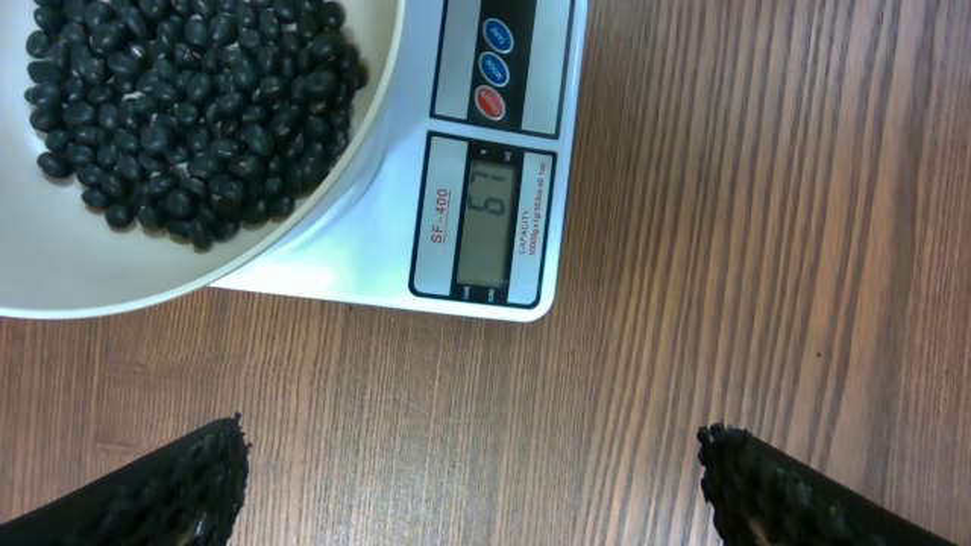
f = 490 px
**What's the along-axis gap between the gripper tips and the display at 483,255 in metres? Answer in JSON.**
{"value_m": 0.117}

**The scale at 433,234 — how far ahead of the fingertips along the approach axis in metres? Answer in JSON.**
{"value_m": 0.117}

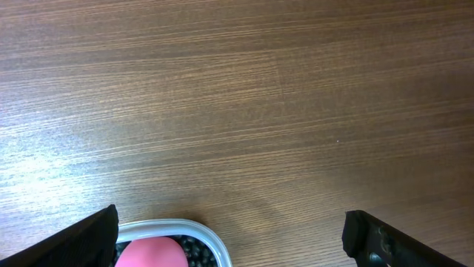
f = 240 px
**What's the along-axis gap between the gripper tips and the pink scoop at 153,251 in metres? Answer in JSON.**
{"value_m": 0.069}

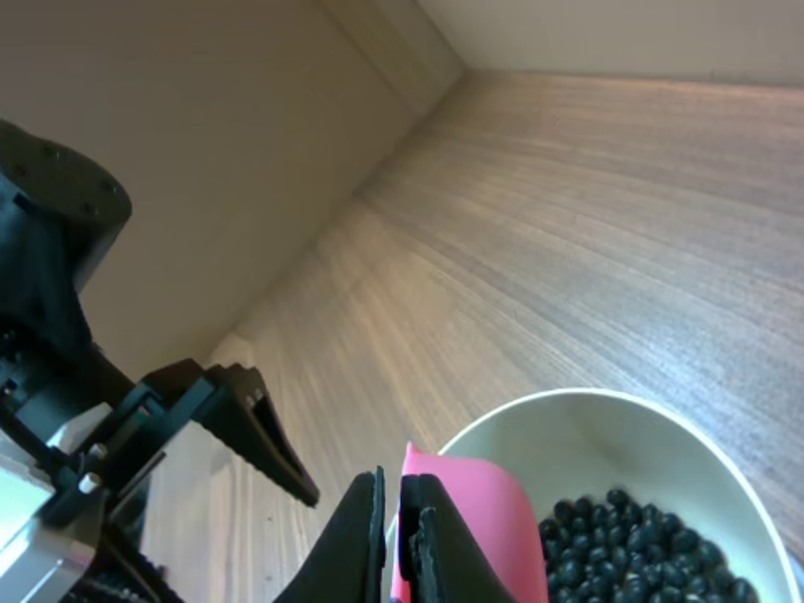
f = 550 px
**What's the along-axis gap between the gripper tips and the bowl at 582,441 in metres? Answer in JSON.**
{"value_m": 0.128}

